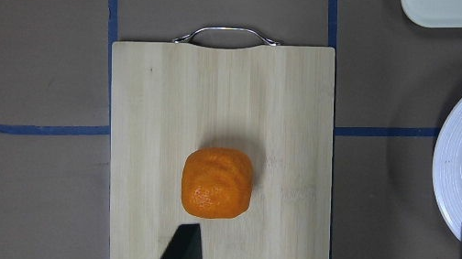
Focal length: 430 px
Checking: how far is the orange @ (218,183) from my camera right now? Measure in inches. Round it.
Approx. 16 inches.

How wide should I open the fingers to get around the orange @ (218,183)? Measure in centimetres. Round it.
Approx. 7 centimetres.

